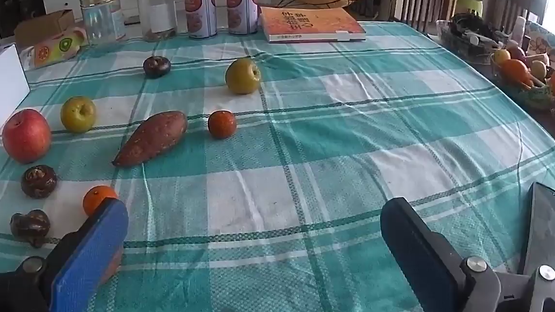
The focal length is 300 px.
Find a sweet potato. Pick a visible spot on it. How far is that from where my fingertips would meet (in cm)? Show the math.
Where the fingertips would meet: at (255, 195), depth: about 12.9 cm
Sweet potato: at (160, 131), depth: about 29.7 cm
Ahead = object depth - fingertip depth = 29.7 - 12.9 = 16.8 cm
Right of the fingertips: about -9.6 cm
Down from the fingertips: about -1.8 cm
Straight-line distance = sqrt(ahead^2 + right^2 + down^2) = sqrt(16.8^2 + (-9.6)^2 + (-1.8)^2) = 19.4 cm
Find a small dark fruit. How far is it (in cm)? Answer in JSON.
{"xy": [39, 179], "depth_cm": 24.8}
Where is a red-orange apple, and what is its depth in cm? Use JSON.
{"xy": [25, 133], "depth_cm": 27.1}
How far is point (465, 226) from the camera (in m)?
0.209
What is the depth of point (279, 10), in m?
0.650
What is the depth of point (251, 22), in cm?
60.0
